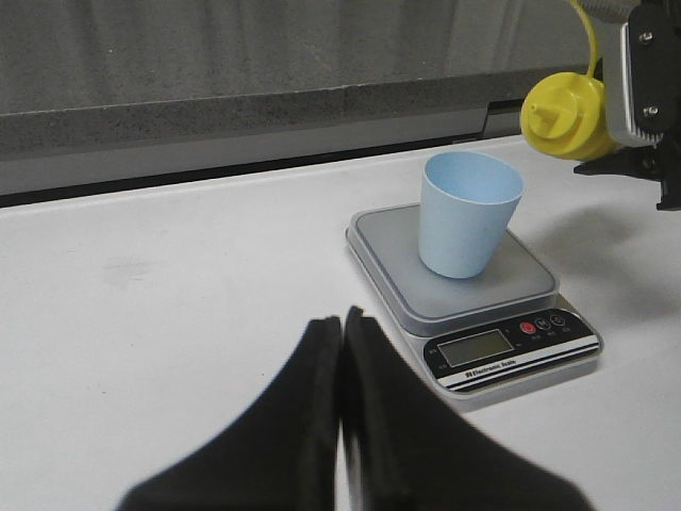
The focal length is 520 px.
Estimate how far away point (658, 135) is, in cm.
31.0
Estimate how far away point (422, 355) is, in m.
0.380
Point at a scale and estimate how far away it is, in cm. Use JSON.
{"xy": [495, 330], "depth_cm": 40.0}
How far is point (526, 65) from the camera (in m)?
0.677
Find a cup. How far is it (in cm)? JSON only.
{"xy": [471, 191], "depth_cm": 42.9}
